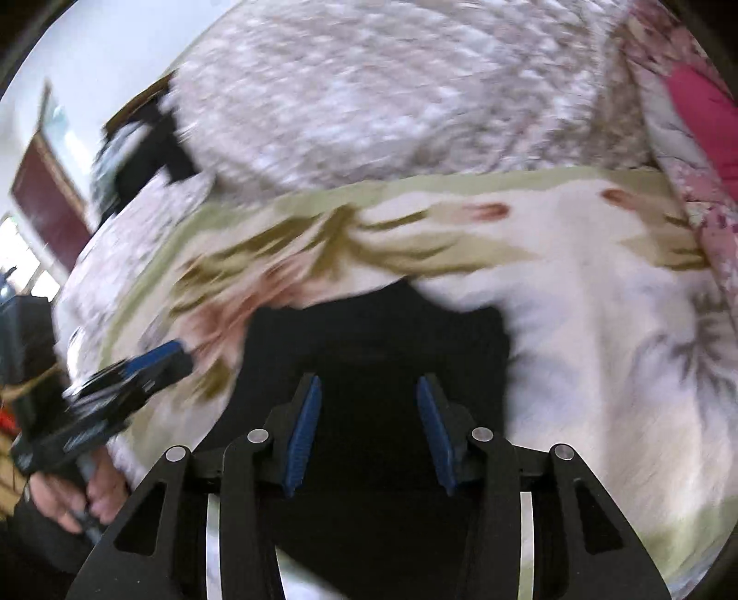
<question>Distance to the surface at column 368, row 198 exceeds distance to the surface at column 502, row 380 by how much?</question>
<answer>About 22.3cm.</answer>
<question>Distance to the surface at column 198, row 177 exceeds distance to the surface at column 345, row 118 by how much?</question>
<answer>About 14.2cm.</answer>
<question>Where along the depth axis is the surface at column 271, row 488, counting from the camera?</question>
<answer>About 6.3cm.</answer>
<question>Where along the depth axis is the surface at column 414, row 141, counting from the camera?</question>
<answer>About 36.5cm.</answer>
